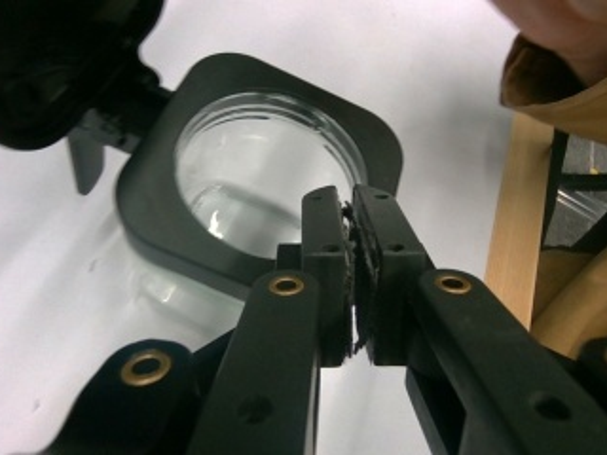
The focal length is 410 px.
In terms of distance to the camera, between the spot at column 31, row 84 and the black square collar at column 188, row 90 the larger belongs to the black square collar at column 188, row 90.
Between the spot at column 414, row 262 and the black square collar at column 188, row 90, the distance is 8.4 centimeters.
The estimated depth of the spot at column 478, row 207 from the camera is 25.0 centimeters.
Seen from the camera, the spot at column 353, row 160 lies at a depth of 13.9 centimeters.
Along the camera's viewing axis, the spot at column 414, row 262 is 7.9 centimeters out.
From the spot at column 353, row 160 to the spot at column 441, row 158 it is 14.0 centimeters.
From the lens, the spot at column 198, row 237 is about 10.7 centimeters away.
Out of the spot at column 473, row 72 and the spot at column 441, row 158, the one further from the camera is the spot at column 473, row 72.
